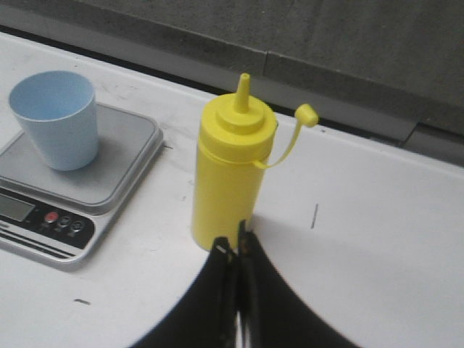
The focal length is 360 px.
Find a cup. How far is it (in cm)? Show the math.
Position in the image: (52, 103)
Edge pixels: (29, 136), (94, 100)
Apparent size = sqrt((94 - 29)^2 + (136 - 100)^2) = 74 px
True size ≈ 6.7 cm
Depth = focal length * true size / apparent size = 360 * 6.7 / 74 = 32.6 cm
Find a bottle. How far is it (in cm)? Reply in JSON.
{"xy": [239, 125], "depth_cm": 25.4}
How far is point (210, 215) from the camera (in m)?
0.317
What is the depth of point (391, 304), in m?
0.363
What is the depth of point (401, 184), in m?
0.477
